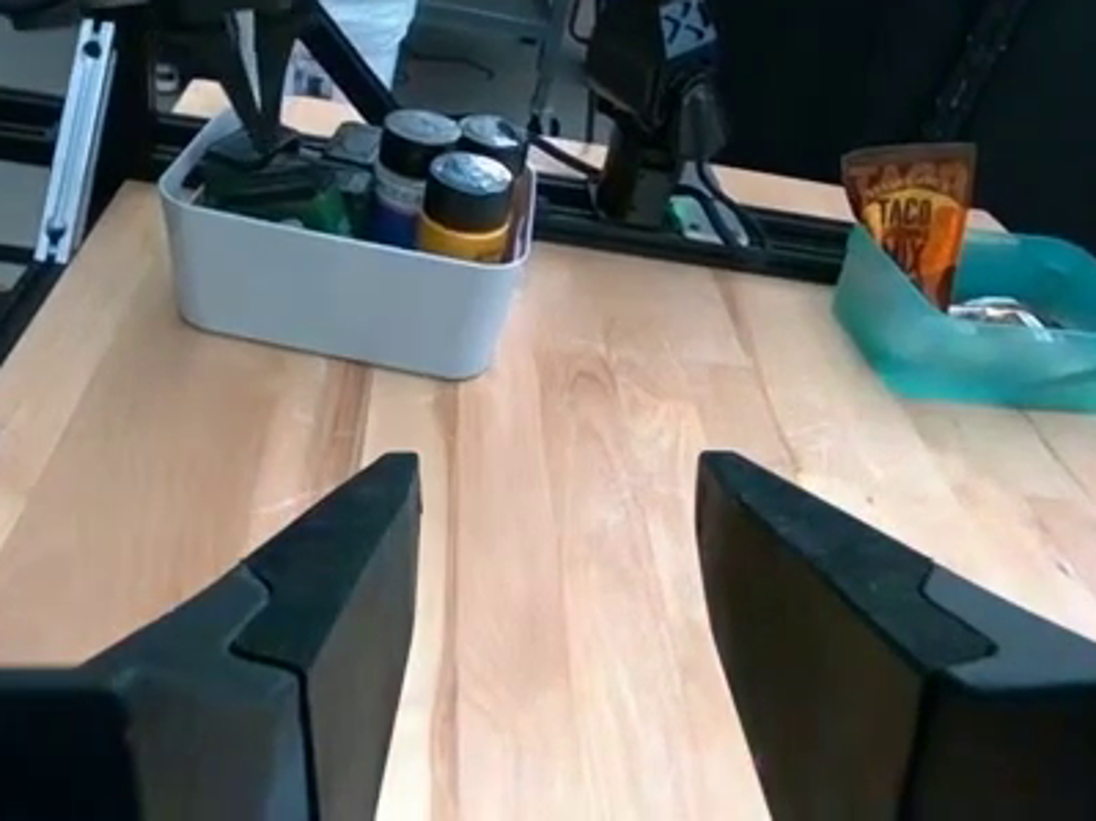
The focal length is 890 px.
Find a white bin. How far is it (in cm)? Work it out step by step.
Location: (306, 289)
Edges: (165, 213), (518, 281)
Apparent size = √((518 − 165)² + (281 − 213)²) = 359 px
True size ≈ 17.9 cm
Distance = focal length × true size / apparent size = 890 × 17.9 / 359 = 44.4 cm
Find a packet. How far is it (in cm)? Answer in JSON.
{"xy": [910, 179], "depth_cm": 57.0}
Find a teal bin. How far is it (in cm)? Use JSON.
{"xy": [951, 358], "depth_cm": 54.8}
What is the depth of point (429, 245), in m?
0.46
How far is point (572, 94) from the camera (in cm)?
303.9
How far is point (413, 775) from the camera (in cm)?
31.3
